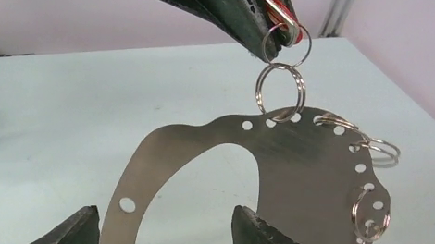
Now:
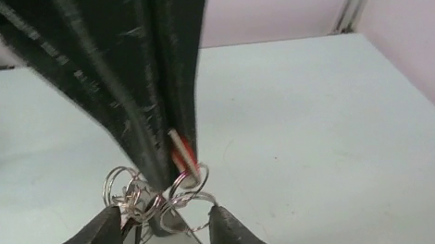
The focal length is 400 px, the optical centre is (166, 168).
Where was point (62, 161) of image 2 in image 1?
[58, 139]
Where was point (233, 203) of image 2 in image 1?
[226, 182]
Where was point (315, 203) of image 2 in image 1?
hidden
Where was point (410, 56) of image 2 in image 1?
[391, 57]
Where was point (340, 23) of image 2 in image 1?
[325, 29]
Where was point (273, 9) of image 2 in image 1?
hidden
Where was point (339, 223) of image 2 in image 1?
hidden
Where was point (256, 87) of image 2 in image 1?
[247, 80]
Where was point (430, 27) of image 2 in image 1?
[410, 28]
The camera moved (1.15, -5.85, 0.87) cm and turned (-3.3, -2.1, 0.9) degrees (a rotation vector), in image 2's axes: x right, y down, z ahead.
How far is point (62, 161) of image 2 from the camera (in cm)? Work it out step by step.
Same point in image 1: (58, 139)
Lens distortion: small
Without the rotation = (58, 139) rotated by (3.3, 2.1, -0.9) degrees = (72, 118)
Disparity in y = 118 - 161 = -43 px
Pixels from centre = 118 - 168 = -50 px
Depth = (focal length * move down - pixels from centre * move ahead) / disparity = (400 * (-5.85) - (-50) * 0.87) / (-43) = (-2340 - (-43.5)) / (-43) = -2296.5 / (-43) = 53.4 cm
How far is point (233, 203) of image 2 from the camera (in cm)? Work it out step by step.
Same point in image 1: (226, 182)
Lens distortion: small
Without the rotation = (226, 182) rotated by (3.3, 2.1, -0.9) degrees = (241, 158)
Disparity in y = 158 - 203 = -45 px
Pixels from centre = 158 - 168 = -10 px
Depth = (focal length * move down - pixels from centre * move ahead) / disparity = (400 * (-5.85) - (-10) * 0.87) / (-45) = (-2340 - (-8.7)) / (-45) = -2331.3 / (-45) = 51.8 cm
